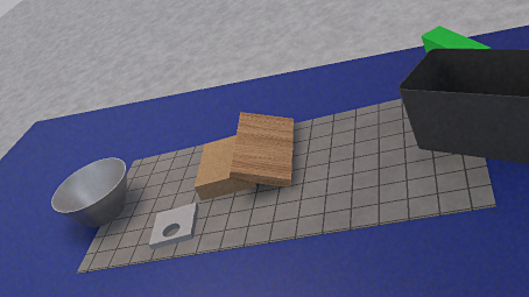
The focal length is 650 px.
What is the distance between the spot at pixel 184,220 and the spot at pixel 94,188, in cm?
23

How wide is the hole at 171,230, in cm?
3

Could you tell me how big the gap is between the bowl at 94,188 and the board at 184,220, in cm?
7

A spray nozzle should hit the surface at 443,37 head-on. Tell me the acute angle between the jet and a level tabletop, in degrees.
89

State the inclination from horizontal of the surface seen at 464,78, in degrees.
90

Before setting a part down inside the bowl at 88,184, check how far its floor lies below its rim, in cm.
6

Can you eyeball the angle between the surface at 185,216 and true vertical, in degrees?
90

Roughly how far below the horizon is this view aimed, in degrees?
31

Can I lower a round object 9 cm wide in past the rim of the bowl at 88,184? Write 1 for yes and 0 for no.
1

